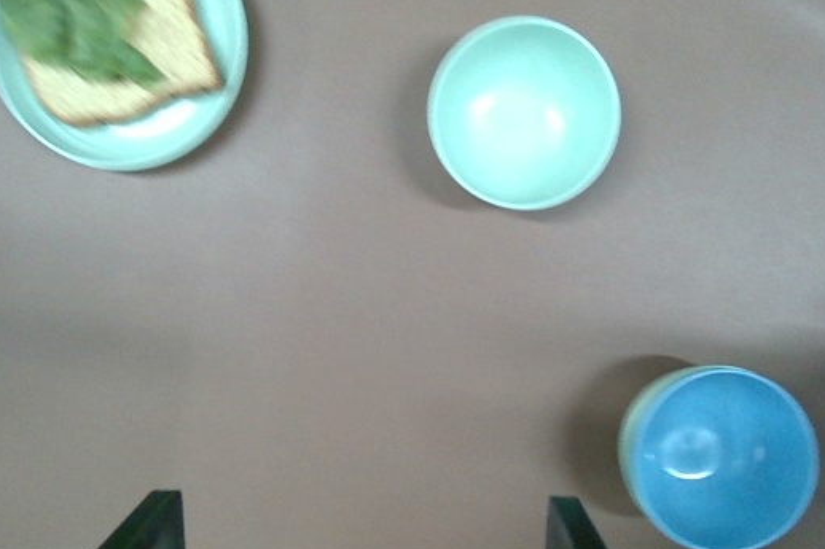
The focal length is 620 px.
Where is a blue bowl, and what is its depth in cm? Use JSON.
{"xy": [723, 457], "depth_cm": 48.7}
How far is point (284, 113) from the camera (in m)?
0.49
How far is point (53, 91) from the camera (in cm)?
47.3
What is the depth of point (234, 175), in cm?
49.9
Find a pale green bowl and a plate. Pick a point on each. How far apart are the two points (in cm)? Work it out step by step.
Pale green bowl: at (523, 110), depth ≈ 47.6 cm
Plate: at (223, 10), depth ≈ 47.4 cm
Offset in the image plane ≈ 24.4 cm
Depth offset = 47.6 - 47.4 = 0.2 cm
Total distance = √(offset in the image plane² + depth offset²) = √(24.4² + 0.2²) = 24.4 cm
